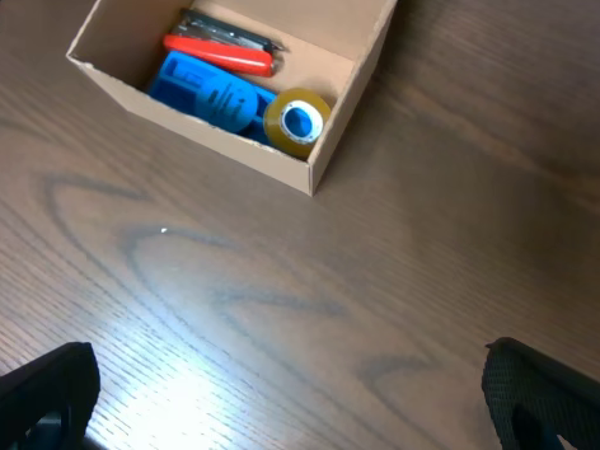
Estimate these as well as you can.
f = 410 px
* **the box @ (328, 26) left-right offset from the gripper axis:** 3 cm to the right
* **TCP vertical move in camera frame for the box:** up
* **remaining gripper advance to the box:** 30 cm
